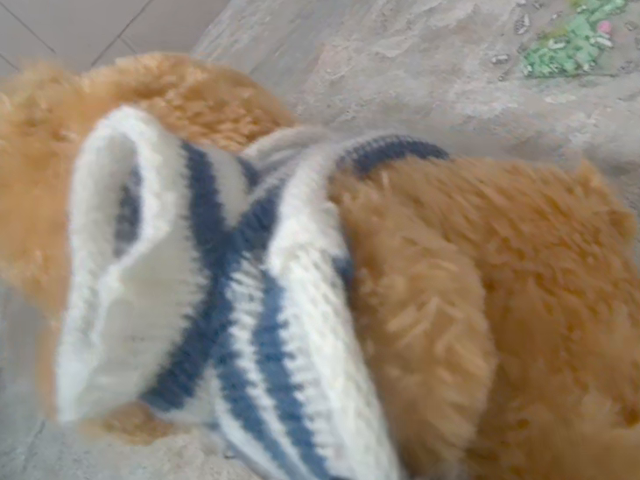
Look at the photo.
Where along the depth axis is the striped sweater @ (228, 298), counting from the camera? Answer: I'd say 4.3 in.
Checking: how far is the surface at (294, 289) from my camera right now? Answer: Its depth is about 4.0 in.
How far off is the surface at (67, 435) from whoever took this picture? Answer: Close to 16.5 in.
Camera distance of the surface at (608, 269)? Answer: 5.6 in, roughly.
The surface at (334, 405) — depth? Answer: Around 3.7 in.
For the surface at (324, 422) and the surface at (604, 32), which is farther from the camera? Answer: The surface at (604, 32), by depth.
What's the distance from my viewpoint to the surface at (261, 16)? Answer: 23.6 in, roughly.
